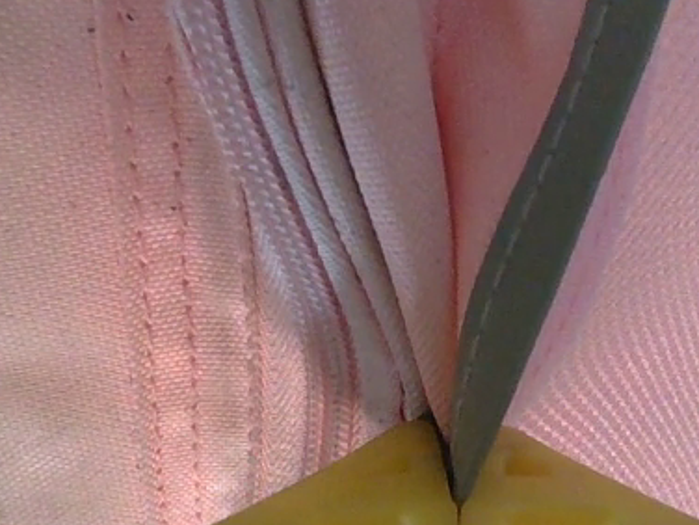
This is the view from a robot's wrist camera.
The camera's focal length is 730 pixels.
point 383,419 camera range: 10 cm
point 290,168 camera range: 8 cm
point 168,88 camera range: 8 cm
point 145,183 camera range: 9 cm
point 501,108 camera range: 9 cm
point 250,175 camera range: 8 cm
